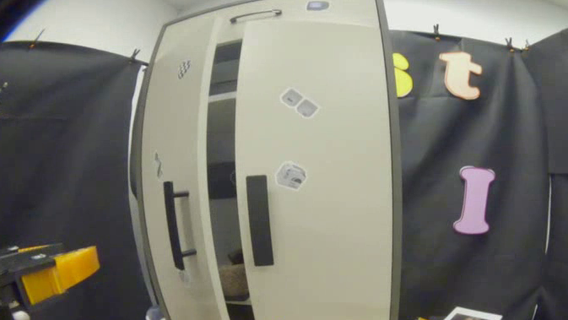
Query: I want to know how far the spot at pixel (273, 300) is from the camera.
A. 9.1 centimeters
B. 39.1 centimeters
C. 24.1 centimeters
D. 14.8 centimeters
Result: B
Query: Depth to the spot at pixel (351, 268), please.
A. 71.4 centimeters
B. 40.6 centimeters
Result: B
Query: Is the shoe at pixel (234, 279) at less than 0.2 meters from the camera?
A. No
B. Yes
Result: A
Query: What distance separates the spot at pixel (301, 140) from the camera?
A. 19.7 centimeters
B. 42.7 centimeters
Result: B
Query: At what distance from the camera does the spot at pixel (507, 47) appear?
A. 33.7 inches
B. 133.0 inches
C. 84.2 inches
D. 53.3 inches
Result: A
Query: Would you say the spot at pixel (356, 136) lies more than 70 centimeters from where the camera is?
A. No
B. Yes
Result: A
